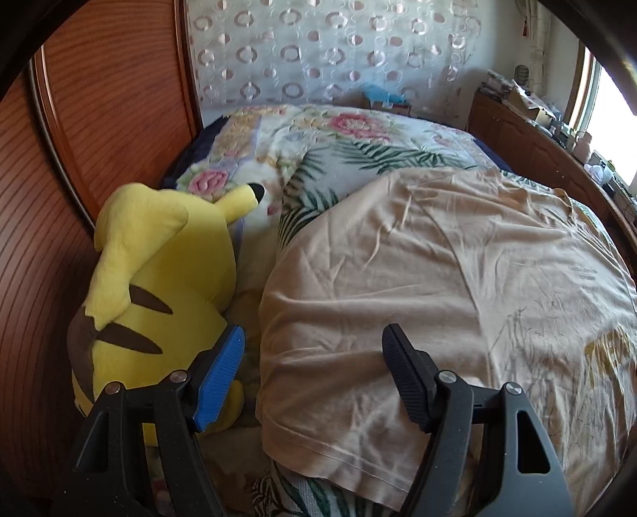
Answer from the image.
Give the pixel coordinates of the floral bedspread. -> 319,151
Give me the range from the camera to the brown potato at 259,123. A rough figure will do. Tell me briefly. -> I can't answer that: there isn't a brown potato in the photo.
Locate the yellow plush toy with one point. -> 159,286
